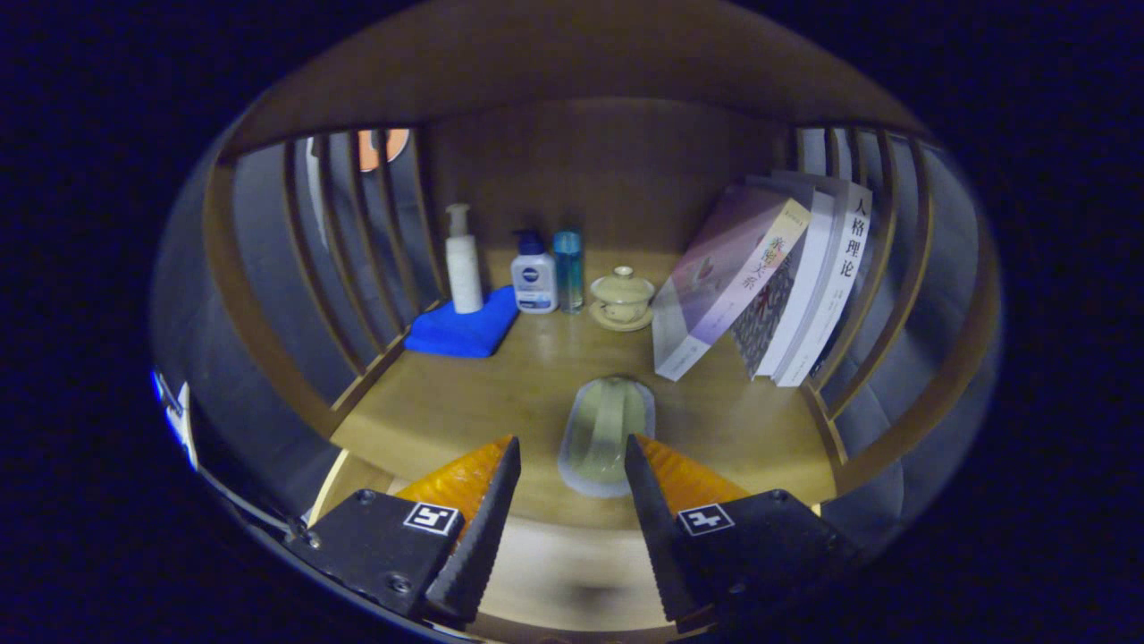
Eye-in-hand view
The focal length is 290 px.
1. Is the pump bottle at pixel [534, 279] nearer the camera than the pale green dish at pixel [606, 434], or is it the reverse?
pale green dish
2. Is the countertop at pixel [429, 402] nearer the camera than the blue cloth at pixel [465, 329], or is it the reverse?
countertop
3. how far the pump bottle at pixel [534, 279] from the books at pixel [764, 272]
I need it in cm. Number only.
28.7
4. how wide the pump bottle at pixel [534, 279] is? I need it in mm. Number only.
62
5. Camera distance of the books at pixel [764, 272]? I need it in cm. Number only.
20.5
